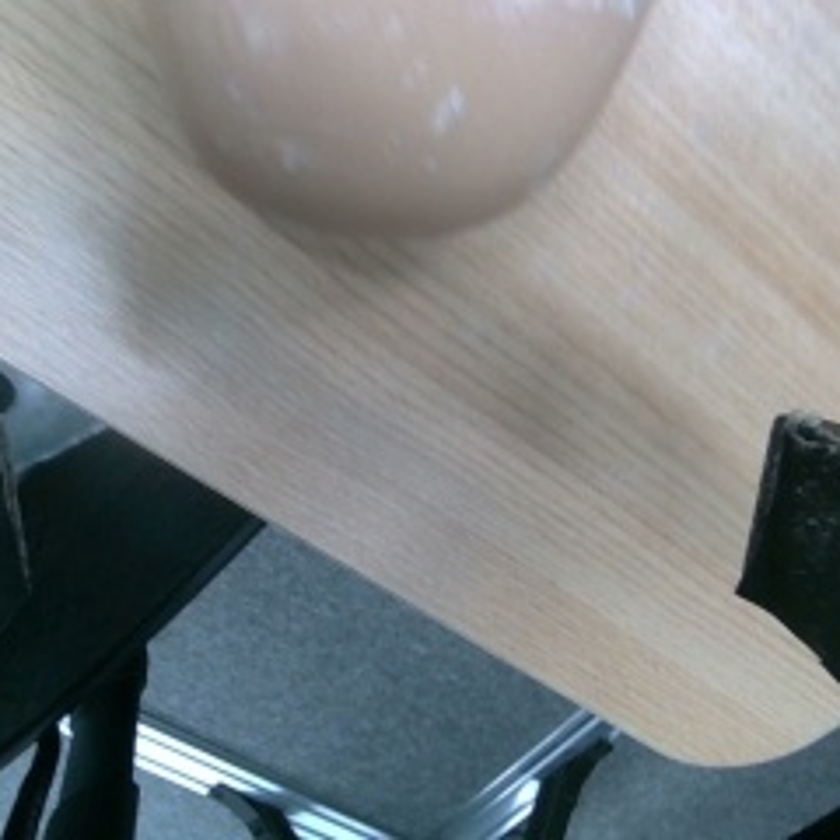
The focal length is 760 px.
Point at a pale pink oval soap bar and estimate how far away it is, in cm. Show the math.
Location: (386, 113)
Endpoints: (183, 117), (593, 117)
Size in the image = 593 - 183 = 410 px
Physical size: about 4.6 cm
Depth = focal length * physical size / size in the image = 760 * 4.6 / 410 = 8.5 cm
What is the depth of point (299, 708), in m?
1.078
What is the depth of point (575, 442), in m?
0.128
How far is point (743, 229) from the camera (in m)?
0.112
